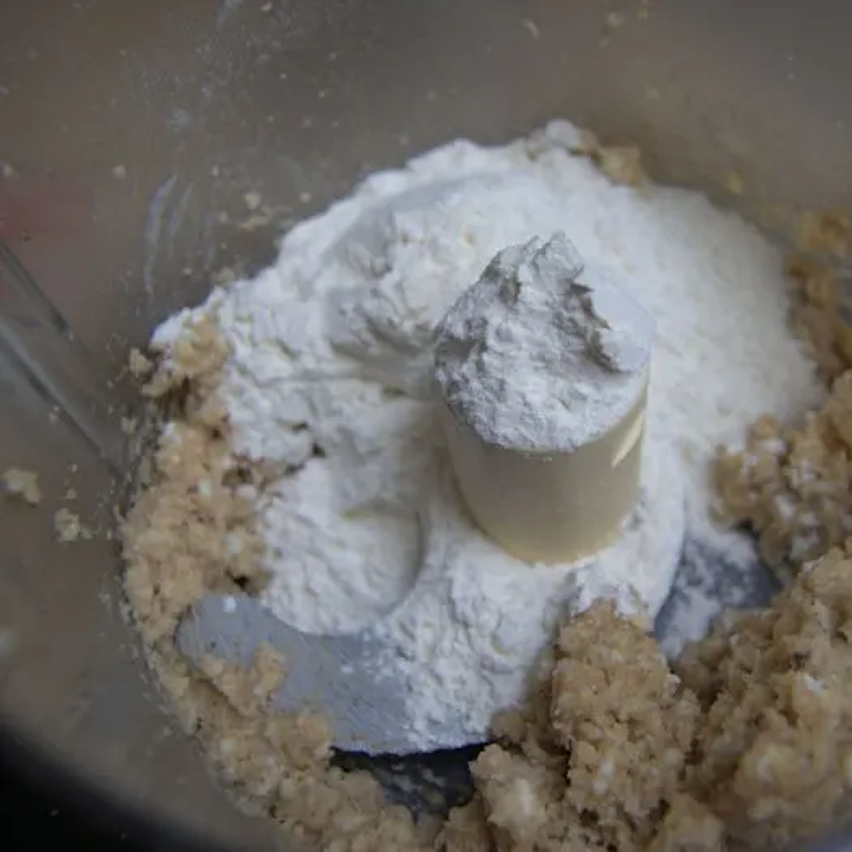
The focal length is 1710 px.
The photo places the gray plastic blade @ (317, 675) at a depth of 13.6 in.
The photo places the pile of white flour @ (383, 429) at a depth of 14.1 in.
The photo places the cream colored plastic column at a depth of 12.7 in.
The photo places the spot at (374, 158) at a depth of 15.8 in.
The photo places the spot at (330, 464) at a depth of 14.5 in.
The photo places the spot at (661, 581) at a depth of 13.9 in.
